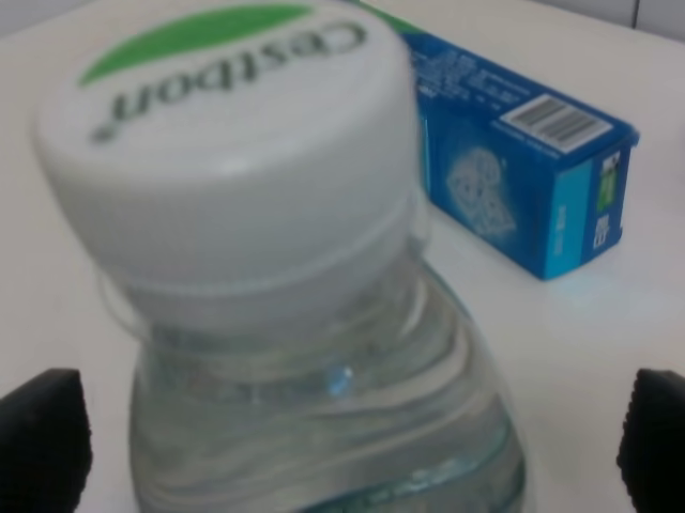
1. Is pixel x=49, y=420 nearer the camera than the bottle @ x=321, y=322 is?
Yes
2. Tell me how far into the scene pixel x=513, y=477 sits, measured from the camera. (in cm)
I'd say 20.1 cm.
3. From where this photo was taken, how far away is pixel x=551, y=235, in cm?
Around 24.4 cm.
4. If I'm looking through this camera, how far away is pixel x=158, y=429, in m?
Depth: 0.234 m.
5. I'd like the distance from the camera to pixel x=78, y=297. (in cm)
It's roughly 29.3 cm from the lens.
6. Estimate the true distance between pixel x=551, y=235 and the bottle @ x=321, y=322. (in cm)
~9.6 cm
